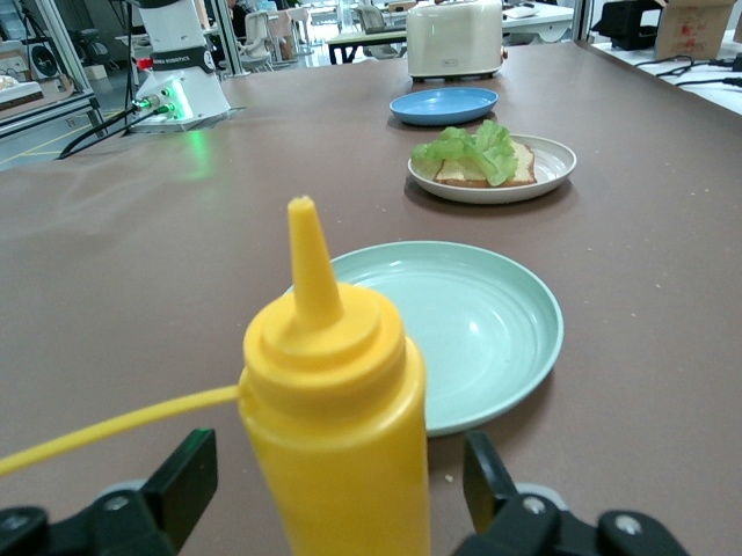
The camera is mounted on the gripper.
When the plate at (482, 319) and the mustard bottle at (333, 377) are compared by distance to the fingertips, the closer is the mustard bottle.
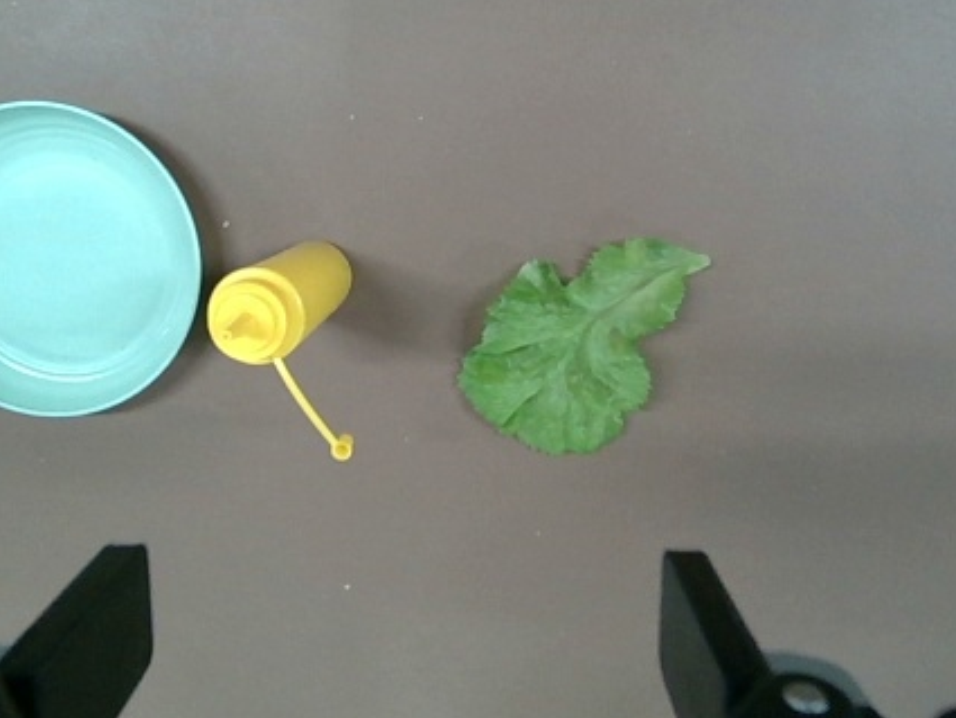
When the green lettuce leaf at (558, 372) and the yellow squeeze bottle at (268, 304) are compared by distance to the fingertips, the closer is the yellow squeeze bottle.
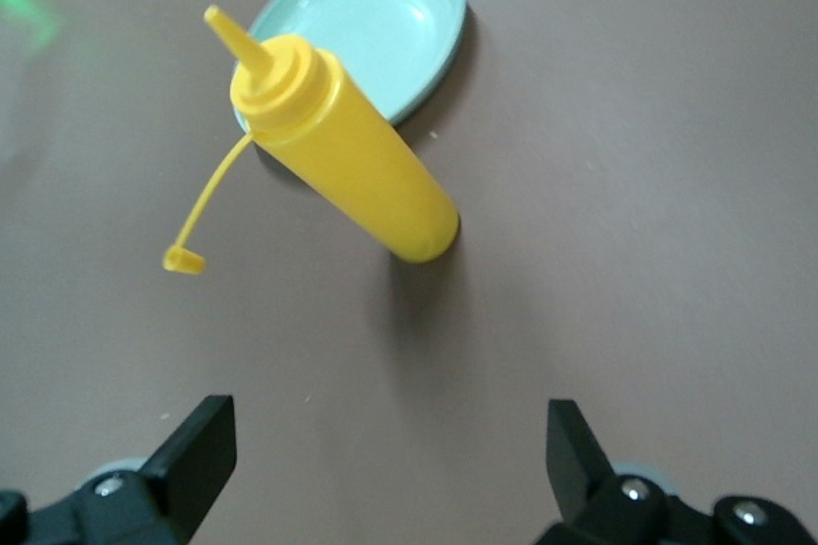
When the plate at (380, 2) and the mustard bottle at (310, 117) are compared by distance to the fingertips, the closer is the mustard bottle.
